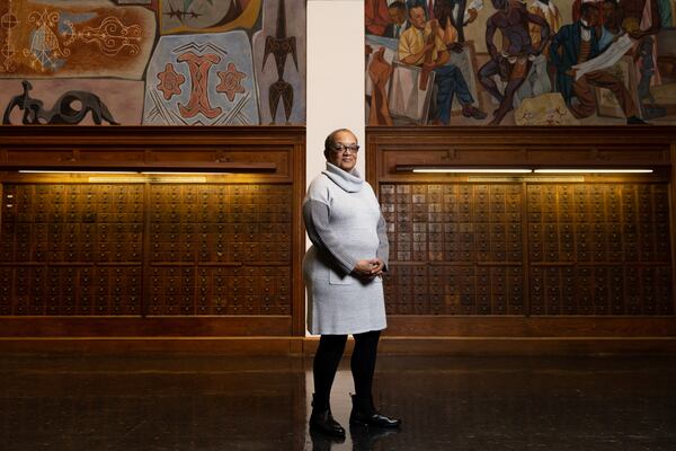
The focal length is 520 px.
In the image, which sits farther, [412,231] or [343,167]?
[412,231]

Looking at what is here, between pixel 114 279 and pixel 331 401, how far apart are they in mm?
4065

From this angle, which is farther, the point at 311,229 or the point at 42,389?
the point at 42,389

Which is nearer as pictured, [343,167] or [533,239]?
[343,167]

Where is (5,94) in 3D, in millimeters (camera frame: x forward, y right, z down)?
(6770, -4299, -1695)

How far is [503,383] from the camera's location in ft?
15.0

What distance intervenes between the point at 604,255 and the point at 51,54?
7.67 metres

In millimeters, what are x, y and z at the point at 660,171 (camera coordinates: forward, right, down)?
(6781, 4175, -692)

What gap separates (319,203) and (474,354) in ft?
13.9

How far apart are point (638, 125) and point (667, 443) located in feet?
16.8

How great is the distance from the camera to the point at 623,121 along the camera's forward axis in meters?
6.75

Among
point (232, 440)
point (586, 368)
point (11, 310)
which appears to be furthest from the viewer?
point (11, 310)

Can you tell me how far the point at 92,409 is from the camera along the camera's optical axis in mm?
3592

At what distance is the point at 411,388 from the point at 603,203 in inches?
162

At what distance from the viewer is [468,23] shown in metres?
6.92

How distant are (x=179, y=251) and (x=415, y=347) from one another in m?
3.24

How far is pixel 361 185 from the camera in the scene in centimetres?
321

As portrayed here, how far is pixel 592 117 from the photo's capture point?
22.2 feet

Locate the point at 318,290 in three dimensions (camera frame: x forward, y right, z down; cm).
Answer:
(304, -11, 38)

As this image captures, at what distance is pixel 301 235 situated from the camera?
6.70 m

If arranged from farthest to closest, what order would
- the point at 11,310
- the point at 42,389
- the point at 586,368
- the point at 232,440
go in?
the point at 11,310 → the point at 586,368 → the point at 42,389 → the point at 232,440

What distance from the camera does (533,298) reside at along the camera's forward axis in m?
6.72

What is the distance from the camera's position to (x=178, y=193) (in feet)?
22.5
